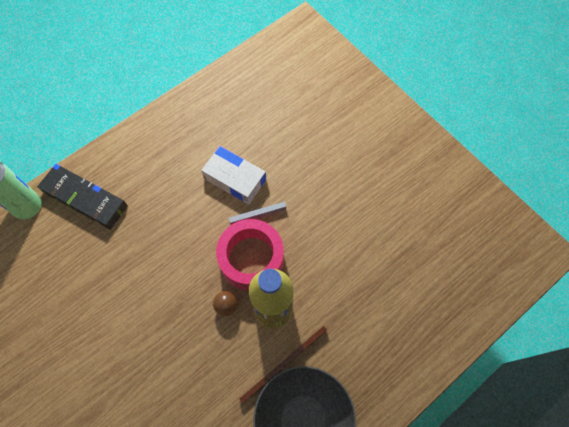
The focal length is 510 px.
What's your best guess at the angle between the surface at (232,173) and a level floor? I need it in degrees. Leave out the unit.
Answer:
0
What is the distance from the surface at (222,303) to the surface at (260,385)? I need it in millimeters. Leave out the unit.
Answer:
136
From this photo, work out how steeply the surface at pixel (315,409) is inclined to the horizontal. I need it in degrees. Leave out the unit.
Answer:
0
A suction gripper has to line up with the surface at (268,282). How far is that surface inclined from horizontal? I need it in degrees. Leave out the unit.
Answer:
0
